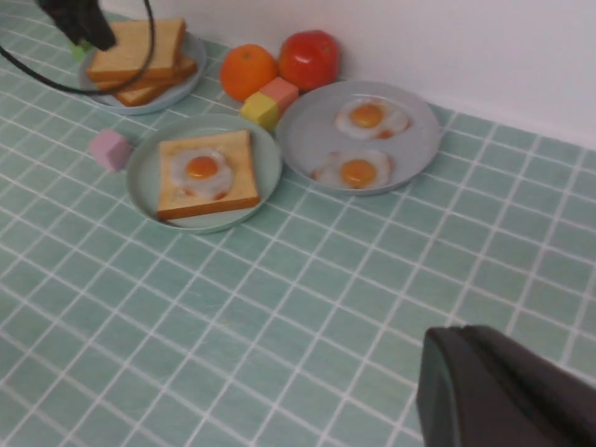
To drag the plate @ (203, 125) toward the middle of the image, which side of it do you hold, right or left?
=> right
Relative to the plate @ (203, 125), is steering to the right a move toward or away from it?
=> away from
